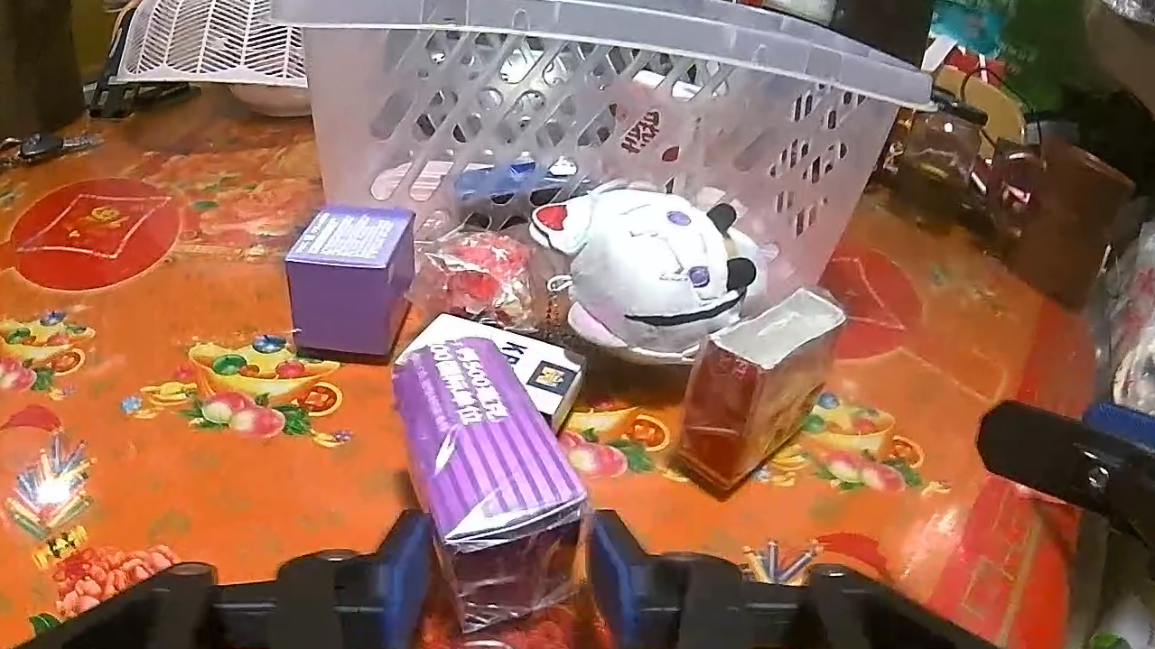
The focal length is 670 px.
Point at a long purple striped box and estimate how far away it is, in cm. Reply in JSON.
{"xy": [492, 455], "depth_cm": 15.2}
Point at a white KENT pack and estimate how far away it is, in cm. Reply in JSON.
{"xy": [549, 375], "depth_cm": 22.1}
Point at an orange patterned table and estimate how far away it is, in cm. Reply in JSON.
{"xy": [84, 383], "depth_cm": 22.6}
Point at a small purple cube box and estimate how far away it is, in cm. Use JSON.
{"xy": [350, 279], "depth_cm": 23.0}
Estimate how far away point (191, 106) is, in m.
0.531
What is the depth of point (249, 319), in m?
0.269
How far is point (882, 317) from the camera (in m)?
0.320
